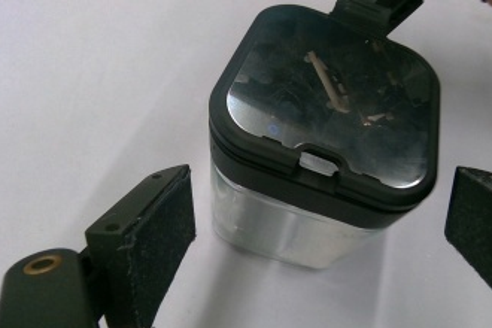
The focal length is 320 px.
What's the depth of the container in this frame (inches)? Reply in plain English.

4.2 in.

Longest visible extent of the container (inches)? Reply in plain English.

About 4.1 in.

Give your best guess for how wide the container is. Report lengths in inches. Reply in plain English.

I'd put it at 2.9 in.

